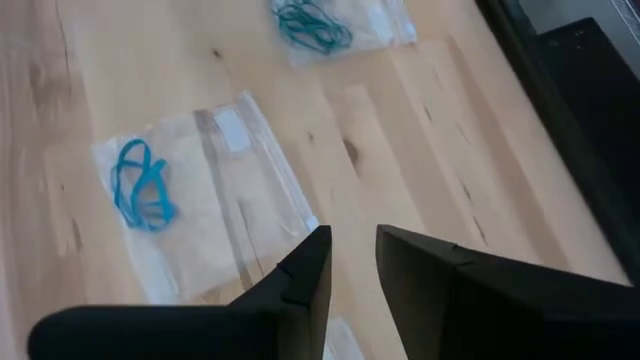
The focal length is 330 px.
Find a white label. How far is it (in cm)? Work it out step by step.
Position in the image: (230, 123)
Opposite edges: (223, 108), (243, 150)
Apparent span = sqrt((243 - 223)^2 + (150 - 108)^2) = 47 px
True span ≈ 4.7 cm
Distance = focal length * true span / apparent span = 330 * 4.7 / 47 = 33.0 cm
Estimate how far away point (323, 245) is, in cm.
8.7
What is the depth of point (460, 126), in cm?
34.7
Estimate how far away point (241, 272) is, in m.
0.279
